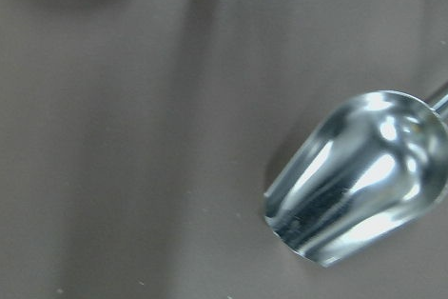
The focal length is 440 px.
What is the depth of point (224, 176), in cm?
35.5
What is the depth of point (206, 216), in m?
0.352
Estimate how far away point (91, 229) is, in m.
0.351
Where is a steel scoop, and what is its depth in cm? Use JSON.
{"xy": [376, 166], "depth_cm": 33.2}
